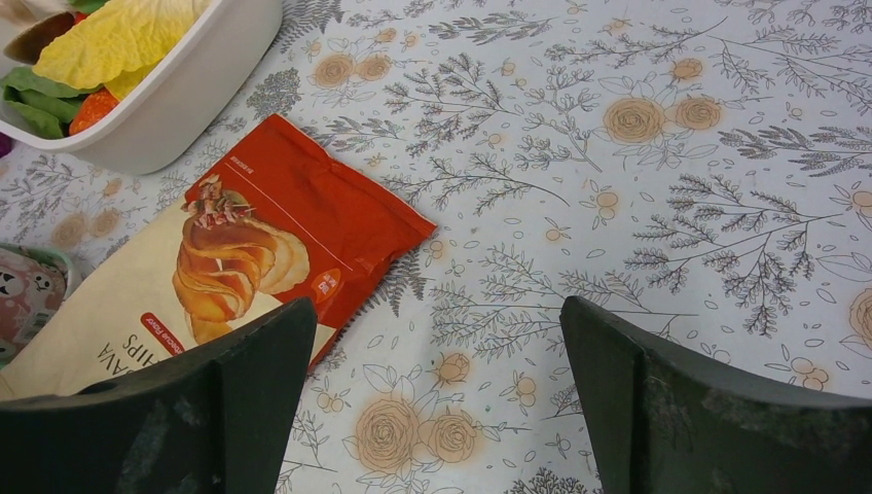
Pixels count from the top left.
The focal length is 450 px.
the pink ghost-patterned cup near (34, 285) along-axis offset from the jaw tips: 4.8 inches.
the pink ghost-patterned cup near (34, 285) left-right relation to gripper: Left.
